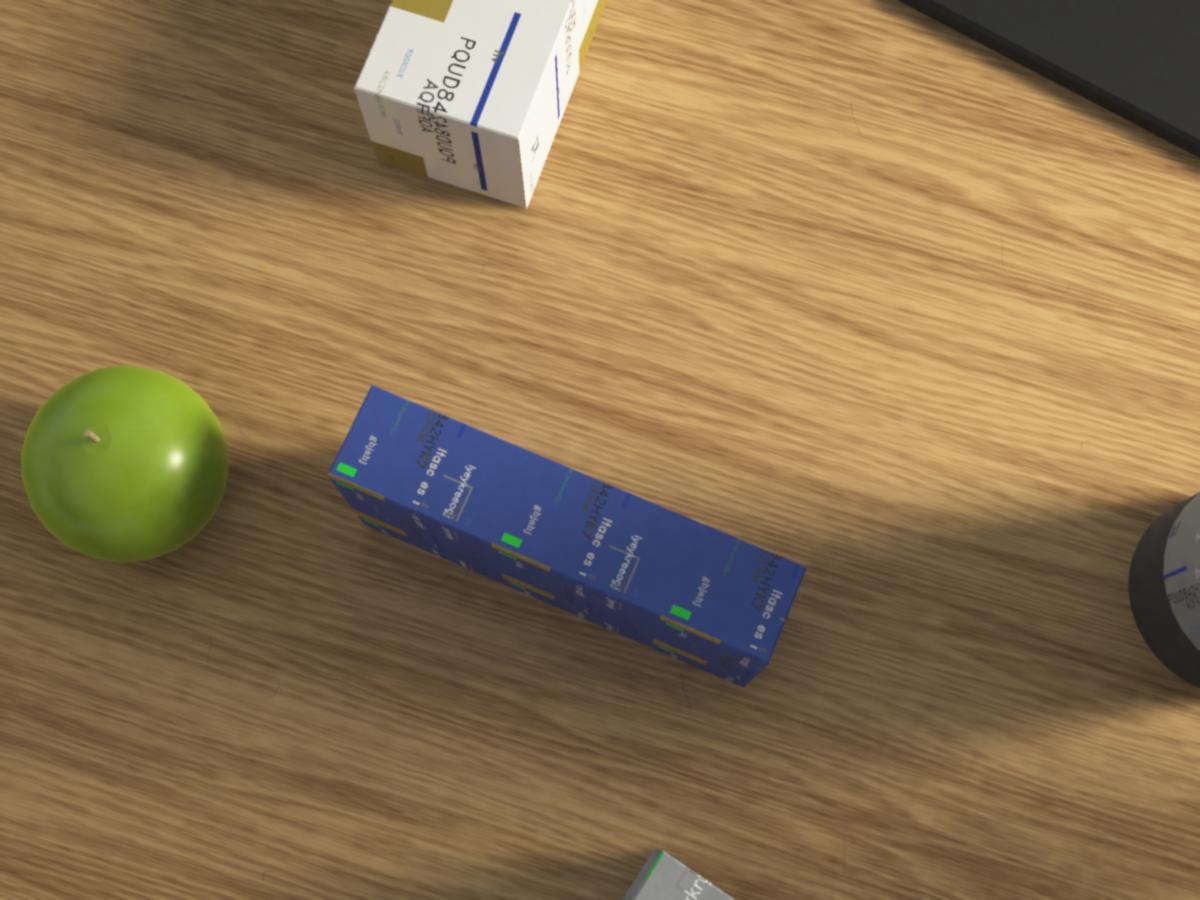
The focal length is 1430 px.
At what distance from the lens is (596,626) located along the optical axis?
61.3 centimetres

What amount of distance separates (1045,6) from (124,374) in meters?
0.452

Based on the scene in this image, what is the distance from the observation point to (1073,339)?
647mm

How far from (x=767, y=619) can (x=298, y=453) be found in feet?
0.759

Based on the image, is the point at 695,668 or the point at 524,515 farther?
the point at 695,668

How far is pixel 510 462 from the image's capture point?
53.8cm

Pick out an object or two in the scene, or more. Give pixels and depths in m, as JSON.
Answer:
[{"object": "box", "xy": [565, 537], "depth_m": 0.531}]

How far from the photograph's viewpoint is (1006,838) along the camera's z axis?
0.591m

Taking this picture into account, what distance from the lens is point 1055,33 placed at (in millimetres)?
674

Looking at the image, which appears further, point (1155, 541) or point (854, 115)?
point (854, 115)

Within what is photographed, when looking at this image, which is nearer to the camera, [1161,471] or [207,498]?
[207,498]

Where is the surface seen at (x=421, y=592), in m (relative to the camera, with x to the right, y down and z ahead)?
(-0.077, 0.061, 0.617)

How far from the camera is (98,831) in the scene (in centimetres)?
59.1

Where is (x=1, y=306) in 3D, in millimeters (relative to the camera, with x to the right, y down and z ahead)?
(-272, -65, 650)

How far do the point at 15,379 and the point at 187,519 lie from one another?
0.426ft

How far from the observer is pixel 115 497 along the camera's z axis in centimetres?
55.6

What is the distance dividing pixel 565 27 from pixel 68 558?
0.314 m

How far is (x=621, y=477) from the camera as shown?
2.067 ft
